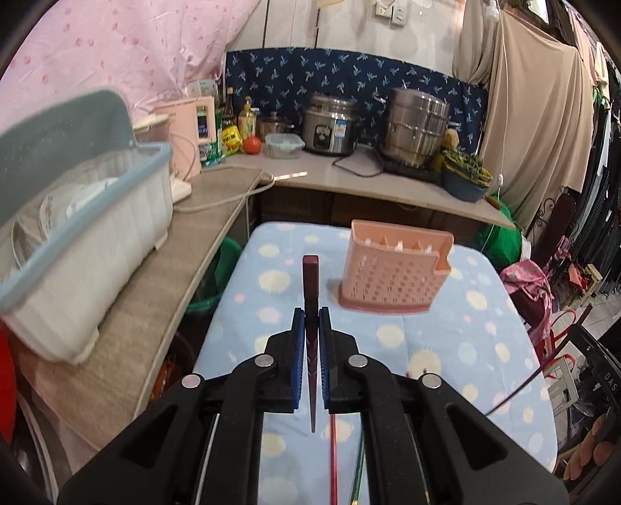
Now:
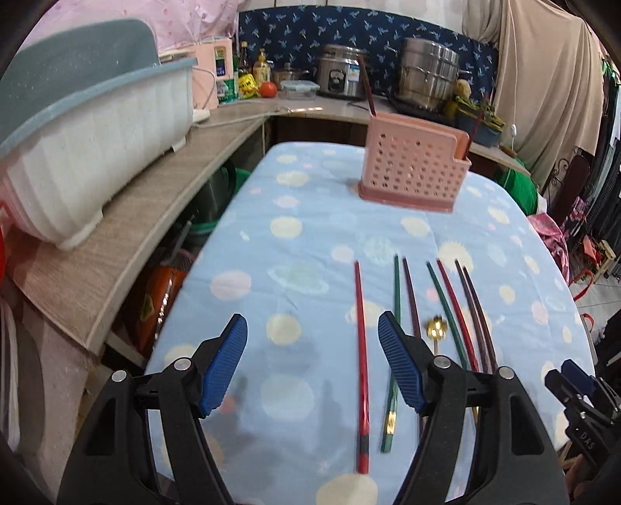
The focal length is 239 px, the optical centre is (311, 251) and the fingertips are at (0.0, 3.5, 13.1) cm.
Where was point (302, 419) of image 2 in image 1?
out of view
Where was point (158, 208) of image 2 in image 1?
[151, 338]
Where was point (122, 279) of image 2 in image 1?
[137, 414]
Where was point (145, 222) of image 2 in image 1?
[143, 354]
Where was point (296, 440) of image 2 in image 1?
out of view
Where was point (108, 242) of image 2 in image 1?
[112, 369]
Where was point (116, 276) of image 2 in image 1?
[131, 411]
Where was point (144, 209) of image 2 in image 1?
[138, 336]
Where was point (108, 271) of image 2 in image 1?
[121, 402]
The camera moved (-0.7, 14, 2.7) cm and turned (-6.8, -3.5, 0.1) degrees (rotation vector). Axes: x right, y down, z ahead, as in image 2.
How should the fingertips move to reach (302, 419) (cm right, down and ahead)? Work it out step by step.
Match in image 1: out of view, so can't triangulate
Depth by eye ≈ 16.9 cm
Right of the camera ≈ -0.7 cm
Down from the camera ≈ 14.4 cm
From the fingertips = (right, down, depth) - fingertips = (-0.7, 14.4, 16.9) - (0.0, 3.5, 13.1) = (-0.7, 10.9, 3.8) cm
Is that point where the fingertips would close? no
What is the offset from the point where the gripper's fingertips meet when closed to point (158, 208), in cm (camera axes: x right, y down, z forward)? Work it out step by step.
Match in image 1: (151, 338)
Lens distortion: too large to triangulate
Depth by eye ≈ 25.3 cm
Right of the camera ≈ -19.3 cm
Down from the camera ≈ -5.5 cm
From the fingertips = (right, down, depth) - fingertips = (-19.3, -5.5, 25.3) - (0.0, 3.5, 13.1) = (-19.3, -9.0, 12.2) cm
Is that point where the fingertips would close? no
